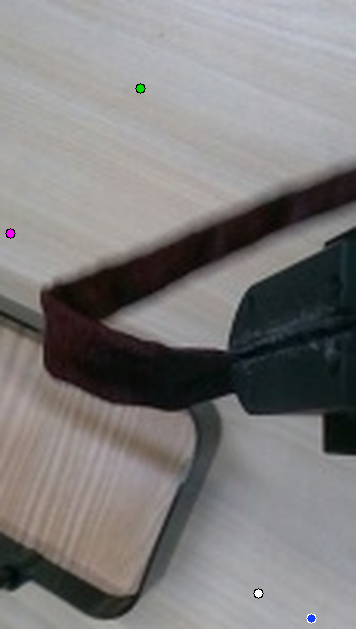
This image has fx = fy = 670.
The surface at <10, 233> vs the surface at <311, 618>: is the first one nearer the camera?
no

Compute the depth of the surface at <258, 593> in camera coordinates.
about 26.6 cm

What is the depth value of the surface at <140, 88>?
about 29.4 cm

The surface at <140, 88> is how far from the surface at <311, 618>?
about 22.8 cm

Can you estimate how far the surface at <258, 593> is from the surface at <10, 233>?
about 19.0 cm

